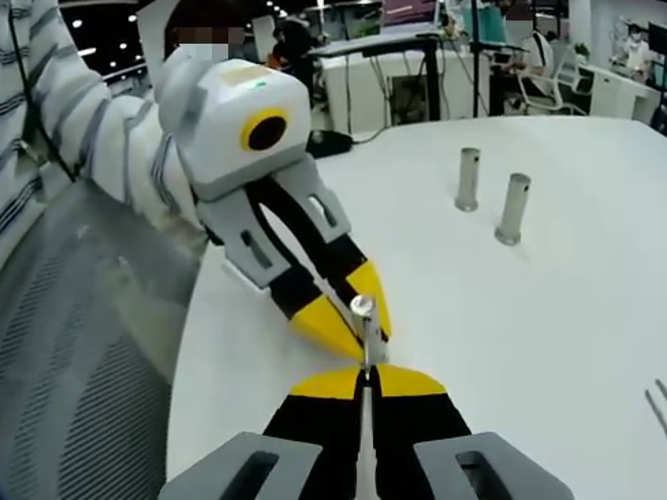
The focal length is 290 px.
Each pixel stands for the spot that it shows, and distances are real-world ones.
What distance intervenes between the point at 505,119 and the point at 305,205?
1.739 feet

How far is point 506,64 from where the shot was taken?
153.0cm

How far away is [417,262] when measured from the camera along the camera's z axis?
23.8 cm

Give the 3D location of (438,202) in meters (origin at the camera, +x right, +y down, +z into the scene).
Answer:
(0.113, -0.051, 0.297)

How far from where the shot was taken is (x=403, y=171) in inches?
14.22

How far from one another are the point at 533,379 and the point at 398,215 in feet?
0.67

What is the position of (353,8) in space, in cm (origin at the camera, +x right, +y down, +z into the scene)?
(23.1, -413.7, 369.0)

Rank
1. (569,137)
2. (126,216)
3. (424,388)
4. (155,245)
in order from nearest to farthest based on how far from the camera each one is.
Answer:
(424,388)
(126,216)
(155,245)
(569,137)

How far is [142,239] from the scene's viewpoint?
246 millimetres

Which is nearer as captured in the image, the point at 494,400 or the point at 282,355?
the point at 494,400

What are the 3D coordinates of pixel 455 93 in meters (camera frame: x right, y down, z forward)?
(0.819, -1.071, 1.639)

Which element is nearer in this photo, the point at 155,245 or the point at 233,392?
the point at 233,392

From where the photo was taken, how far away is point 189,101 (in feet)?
0.38

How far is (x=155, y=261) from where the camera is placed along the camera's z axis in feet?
0.83

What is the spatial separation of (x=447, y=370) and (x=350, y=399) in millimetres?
110

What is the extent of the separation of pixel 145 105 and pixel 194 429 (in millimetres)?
246

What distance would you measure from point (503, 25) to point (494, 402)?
6.251 feet

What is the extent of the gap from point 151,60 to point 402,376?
472.8cm

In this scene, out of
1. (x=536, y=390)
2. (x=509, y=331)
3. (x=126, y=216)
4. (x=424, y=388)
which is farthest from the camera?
(x=126, y=216)

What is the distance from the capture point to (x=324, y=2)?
3638 mm

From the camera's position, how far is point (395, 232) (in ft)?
0.89

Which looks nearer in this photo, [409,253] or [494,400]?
[494,400]

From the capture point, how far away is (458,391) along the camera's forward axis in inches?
5.93
